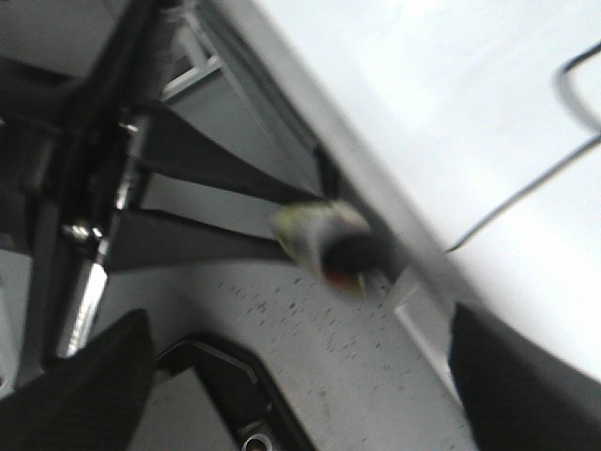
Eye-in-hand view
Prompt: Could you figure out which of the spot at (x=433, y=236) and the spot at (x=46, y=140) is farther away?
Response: spot at (x=433, y=236)

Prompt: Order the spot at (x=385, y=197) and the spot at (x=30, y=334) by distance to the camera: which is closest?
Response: spot at (x=30, y=334)

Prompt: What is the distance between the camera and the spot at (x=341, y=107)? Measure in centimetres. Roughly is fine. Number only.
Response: 25

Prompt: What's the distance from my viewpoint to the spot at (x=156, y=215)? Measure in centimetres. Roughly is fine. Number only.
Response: 17

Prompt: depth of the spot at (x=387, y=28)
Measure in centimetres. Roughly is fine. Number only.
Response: 23

